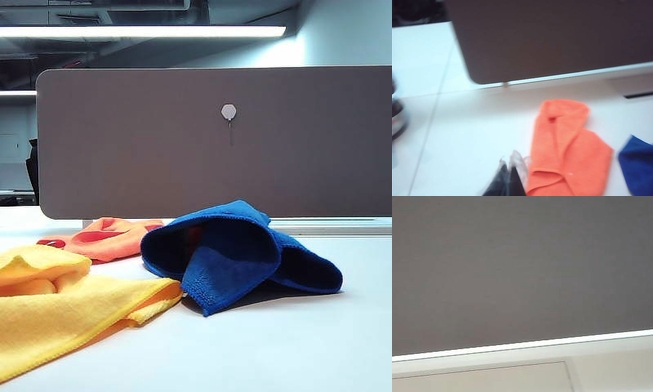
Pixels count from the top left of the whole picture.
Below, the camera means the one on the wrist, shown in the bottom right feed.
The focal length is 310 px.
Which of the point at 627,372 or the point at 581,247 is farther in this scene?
the point at 627,372

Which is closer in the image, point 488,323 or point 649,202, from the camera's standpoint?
point 649,202

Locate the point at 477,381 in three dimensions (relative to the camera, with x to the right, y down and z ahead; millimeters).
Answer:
(-76, 149, 517)

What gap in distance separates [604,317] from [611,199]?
0.673 ft

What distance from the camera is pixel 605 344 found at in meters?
0.579

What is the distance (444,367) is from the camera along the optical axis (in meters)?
0.549

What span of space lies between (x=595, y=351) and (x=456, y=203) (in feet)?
1.139

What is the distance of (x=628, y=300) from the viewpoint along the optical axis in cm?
52.9

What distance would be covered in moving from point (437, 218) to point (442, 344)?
0.233 m

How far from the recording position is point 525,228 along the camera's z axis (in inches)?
17.31

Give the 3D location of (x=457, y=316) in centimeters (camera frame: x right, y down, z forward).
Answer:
(-11.0, 3.9, 51.6)

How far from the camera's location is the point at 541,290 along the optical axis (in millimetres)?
501

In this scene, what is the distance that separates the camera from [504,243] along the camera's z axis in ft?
1.474

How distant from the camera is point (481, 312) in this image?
516 mm

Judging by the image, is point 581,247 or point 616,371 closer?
point 581,247

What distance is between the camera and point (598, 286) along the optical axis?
50.8cm

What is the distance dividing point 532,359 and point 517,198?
0.282 m
